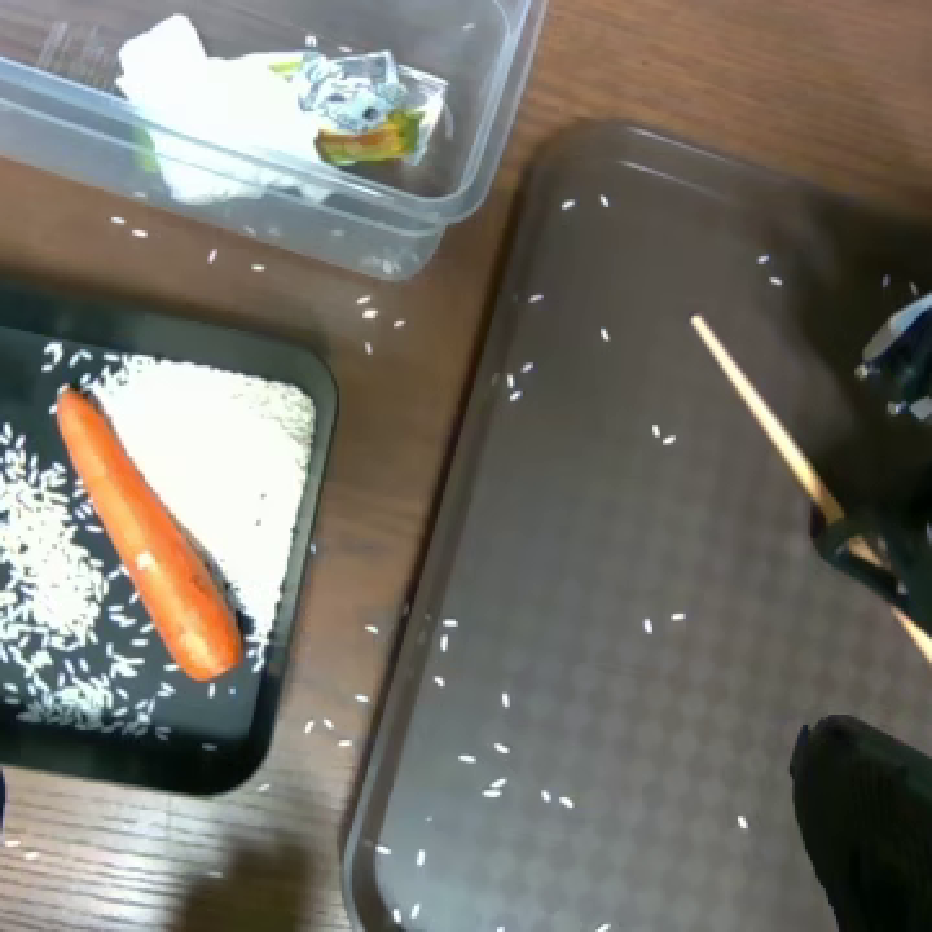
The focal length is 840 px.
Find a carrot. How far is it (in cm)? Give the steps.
Location: (172, 578)
Edge pixels: (73, 391), (222, 672)
Size in the image = √((222 - 73)² + (672 - 391)²) = 318 px
Physical size ≈ 13.9 cm
Depth = focal length · physical size / size in the image = 840 · 13.9 / 318 = 36.7 cm
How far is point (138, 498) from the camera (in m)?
0.356
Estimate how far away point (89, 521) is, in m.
0.367
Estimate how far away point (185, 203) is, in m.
0.380
